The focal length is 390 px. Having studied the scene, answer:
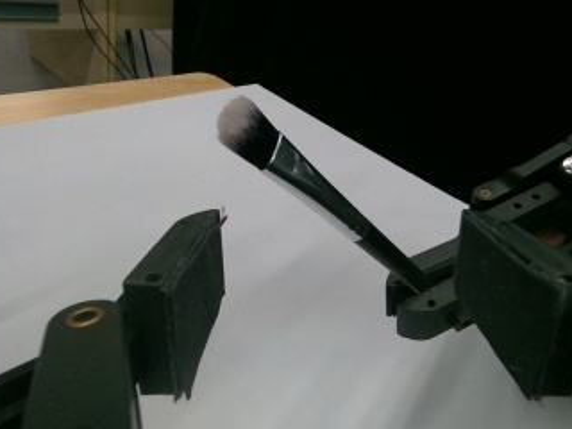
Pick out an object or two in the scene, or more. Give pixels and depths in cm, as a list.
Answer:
- makeup brush [313,185]: 9.2 cm

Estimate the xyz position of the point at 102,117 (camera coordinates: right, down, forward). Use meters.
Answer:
(-0.189, -0.101, 0.407)

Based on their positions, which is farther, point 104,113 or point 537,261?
point 104,113

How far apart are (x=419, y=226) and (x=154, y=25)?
61.18 inches

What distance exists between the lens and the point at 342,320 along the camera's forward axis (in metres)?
0.28

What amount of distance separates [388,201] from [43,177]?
32.1cm

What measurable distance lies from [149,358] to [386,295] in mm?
108

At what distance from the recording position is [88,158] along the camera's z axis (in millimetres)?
347

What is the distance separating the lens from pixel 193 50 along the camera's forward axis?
54.57 inches

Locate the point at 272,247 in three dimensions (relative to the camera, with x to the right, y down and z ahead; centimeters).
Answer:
(-1.1, 2.7, 31.6)

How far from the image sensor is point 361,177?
1.452 feet

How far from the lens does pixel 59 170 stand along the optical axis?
0.33m

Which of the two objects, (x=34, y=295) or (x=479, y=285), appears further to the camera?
(x=34, y=295)

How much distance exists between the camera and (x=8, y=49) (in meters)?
1.82

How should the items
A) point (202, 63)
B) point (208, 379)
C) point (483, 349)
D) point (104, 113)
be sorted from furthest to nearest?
point (202, 63)
point (104, 113)
point (483, 349)
point (208, 379)

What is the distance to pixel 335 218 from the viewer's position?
0.10 m

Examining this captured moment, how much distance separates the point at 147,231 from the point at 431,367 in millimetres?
227

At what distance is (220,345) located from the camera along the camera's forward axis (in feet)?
0.78
